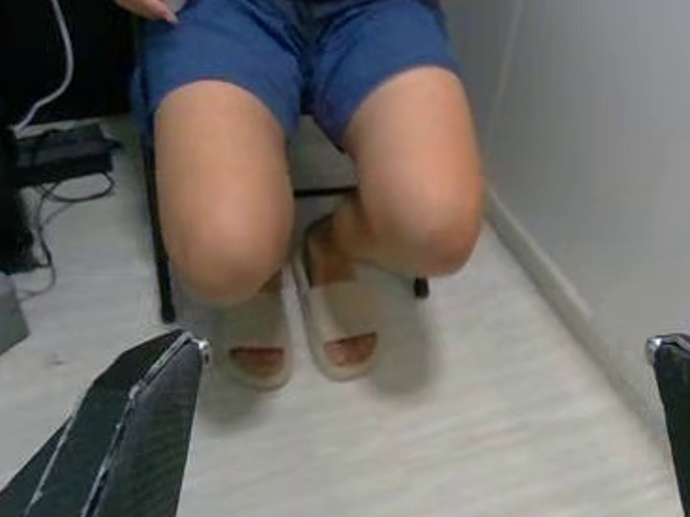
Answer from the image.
Pixel (186,422) lies at roughly eleven centimetres from the camera.
Pixel (165,163) lies at roughly eighty centimetres from the camera.
Pixel (437,495) lies at roughly one hundred centimetres from the camera.
Pixel (353,486) lies at roughly one hundred centimetres from the camera.
Pixel (248,280) lies at roughly seventy-eight centimetres from the camera.
Pixel (250,478) lies at roughly one hundred centimetres from the camera.
Along the camera's viewing axis, pixel (302,362) is one hundred fifteen centimetres out.
